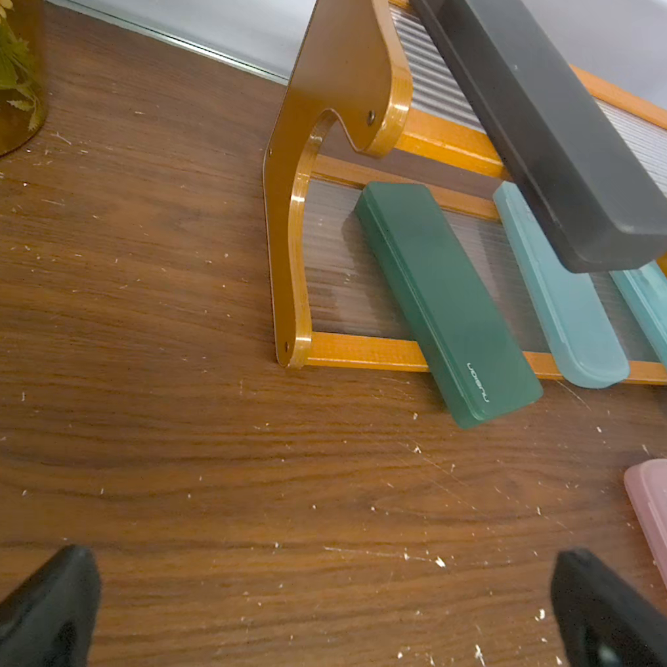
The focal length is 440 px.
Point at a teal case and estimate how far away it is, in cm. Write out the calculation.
Position in the image: (489, 383)
Endpoints: (376, 182), (504, 413)
Size in the image = √((504 - 376)² + (413 - 182)²) = 264 px
Physical size ≈ 19.2 cm
Distance = focal length · physical size / size in the image = 440 · 19.2 / 264 = 32.0 cm
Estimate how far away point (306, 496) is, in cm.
26.6
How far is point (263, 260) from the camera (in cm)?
33.8
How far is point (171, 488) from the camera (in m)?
0.239
